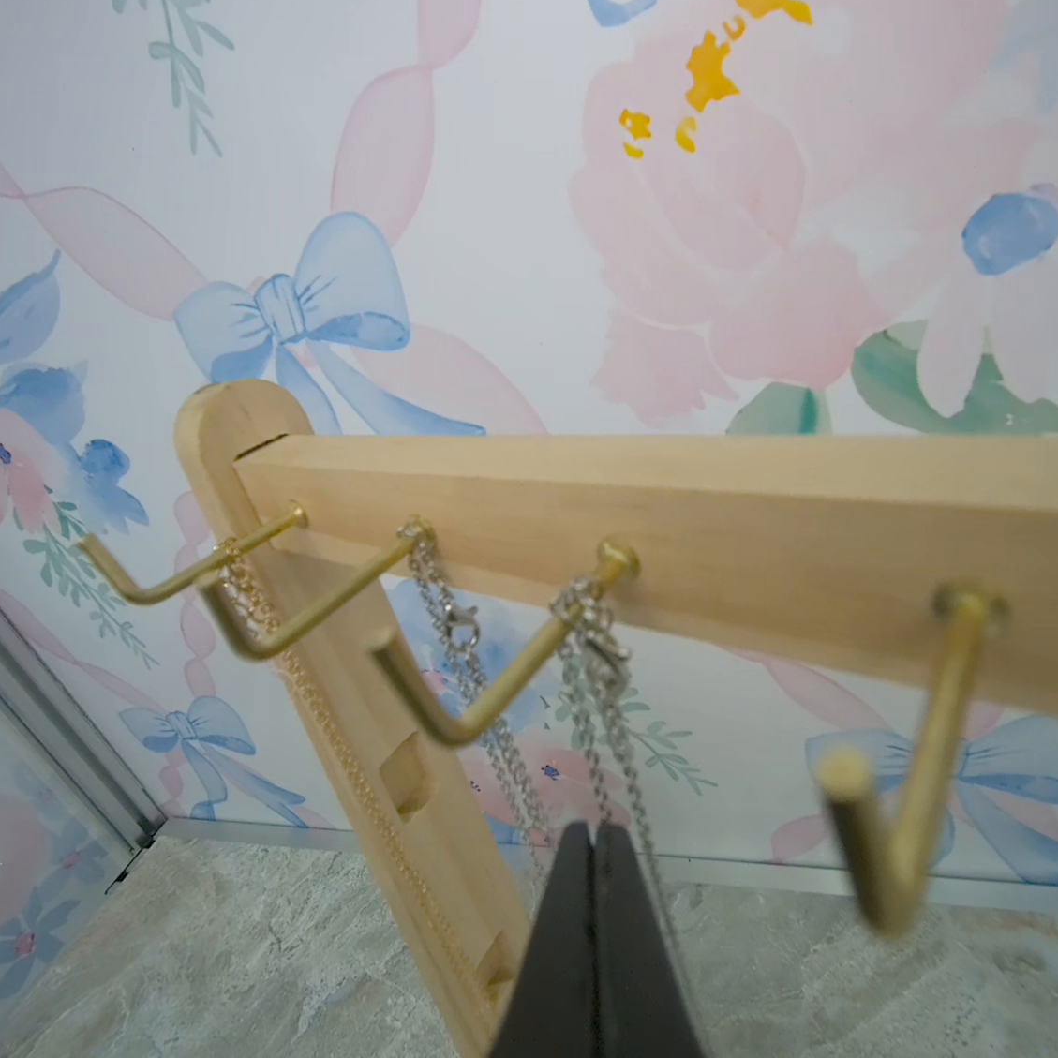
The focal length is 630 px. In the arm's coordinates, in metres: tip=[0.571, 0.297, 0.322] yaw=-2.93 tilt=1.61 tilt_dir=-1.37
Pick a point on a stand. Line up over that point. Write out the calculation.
Stand: pixel (913, 565)
Going straight down, the gripper lands at: (608, 855)
Offset right in the image ≈ 0.043 m
Offset up in the image ≈ -0.012 m (measured parallel to the ground, though from here the point appears above the landing spot)
Image right, in the arm's axes = (cos(yaw), sin(yaw)) = (cos(-2.93), sin(-2.93)) = (-0.978, -0.210)
Image up, in the arm's axes = (-sin(yaw), cos(yaw)) = (0.210, -0.978)
Move = offset right × image right + offset up × image up = 0.043 × (-0.978, -0.210) + (-0.012) × (0.210, -0.978) = (-0.045, 0.003) m
Target = tip + move = (0.571, 0.297) + (-0.045, 0.003) = (0.526, 0.300) m
Length of the move = √((-0.045)² + 0.003²) = 0.045 m
Lined up before the move (within 0.02 m)? 0.045 ≥ 0.02, so no
